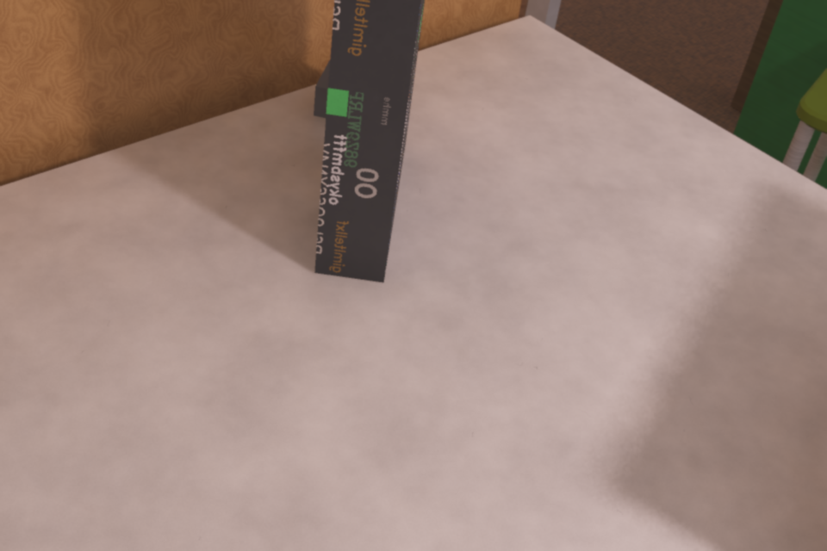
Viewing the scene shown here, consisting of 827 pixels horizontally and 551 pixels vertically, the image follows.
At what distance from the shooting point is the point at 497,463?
0.659 m

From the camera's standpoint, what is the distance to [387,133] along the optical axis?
69.2cm

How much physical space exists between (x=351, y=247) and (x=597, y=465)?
0.235 meters

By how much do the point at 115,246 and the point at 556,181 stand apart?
37.8 centimetres

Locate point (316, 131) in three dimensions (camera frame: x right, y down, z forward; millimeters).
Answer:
(-86, -129, 923)

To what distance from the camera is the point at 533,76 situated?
1.045m

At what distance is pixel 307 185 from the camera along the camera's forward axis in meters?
0.860

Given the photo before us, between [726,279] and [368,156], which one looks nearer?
[368,156]

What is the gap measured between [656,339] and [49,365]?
0.427 m

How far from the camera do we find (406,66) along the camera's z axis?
65.9 cm

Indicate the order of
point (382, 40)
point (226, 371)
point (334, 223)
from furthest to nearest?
point (334, 223) > point (226, 371) > point (382, 40)

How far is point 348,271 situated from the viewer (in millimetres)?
773

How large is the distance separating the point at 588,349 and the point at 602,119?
0.325 metres

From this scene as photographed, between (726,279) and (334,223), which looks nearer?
(334,223)

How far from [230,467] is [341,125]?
0.234 m

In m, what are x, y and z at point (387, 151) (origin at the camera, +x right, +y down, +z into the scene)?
(-0.018, -0.084, 0.701)

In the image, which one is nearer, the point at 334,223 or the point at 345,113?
the point at 345,113

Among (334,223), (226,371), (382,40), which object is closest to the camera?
(382,40)

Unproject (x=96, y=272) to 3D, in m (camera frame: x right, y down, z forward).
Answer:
(-0.230, -0.002, 0.750)

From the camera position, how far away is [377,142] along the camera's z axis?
0.697 m

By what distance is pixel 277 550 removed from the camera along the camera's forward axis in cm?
59.2

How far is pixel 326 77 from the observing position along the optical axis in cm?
93.5

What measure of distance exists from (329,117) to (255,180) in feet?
0.614
